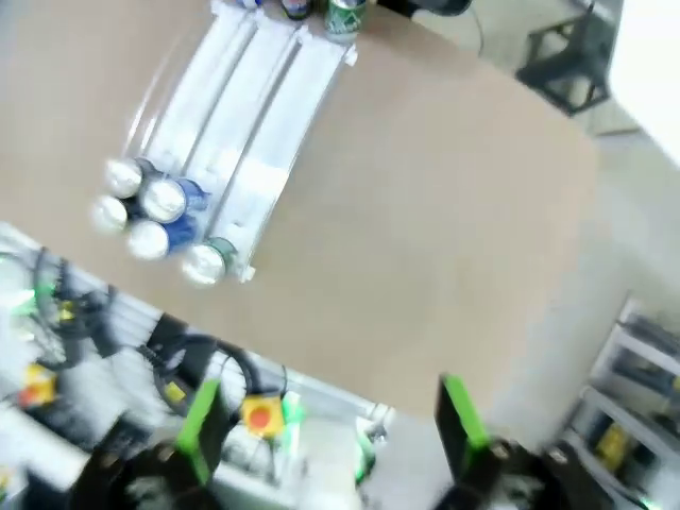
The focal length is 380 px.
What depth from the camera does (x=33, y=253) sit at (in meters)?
0.683

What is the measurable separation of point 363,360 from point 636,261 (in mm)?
1838

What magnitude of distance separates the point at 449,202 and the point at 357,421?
50.5 cm

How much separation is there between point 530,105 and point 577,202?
19.0 centimetres

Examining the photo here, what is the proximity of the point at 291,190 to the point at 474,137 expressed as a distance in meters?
0.297

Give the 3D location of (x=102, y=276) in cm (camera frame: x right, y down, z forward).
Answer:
(-40.2, 2.0, 56.7)

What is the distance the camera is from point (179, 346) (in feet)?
2.411

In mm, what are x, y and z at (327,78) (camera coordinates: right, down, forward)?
(-20, -276, 526)

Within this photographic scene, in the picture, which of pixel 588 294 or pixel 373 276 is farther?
pixel 588 294

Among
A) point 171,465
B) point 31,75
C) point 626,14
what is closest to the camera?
point 171,465

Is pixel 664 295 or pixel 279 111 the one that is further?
pixel 664 295

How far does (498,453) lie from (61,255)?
710 mm

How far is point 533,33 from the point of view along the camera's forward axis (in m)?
1.356

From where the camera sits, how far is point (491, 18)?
1338 mm

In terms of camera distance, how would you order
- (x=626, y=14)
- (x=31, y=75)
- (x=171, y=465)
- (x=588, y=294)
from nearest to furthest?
(x=171, y=465), (x=31, y=75), (x=626, y=14), (x=588, y=294)

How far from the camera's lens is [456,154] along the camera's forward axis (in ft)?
1.852

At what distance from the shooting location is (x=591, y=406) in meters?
1.642

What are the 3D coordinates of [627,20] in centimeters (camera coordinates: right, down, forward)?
(61.7, -52.7, 53.8)

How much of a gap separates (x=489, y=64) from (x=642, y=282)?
6.018ft

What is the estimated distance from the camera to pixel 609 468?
158.0 cm

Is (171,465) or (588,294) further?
(588,294)

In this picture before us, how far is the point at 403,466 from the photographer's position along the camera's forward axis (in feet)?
5.599

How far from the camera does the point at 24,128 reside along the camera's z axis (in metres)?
0.504
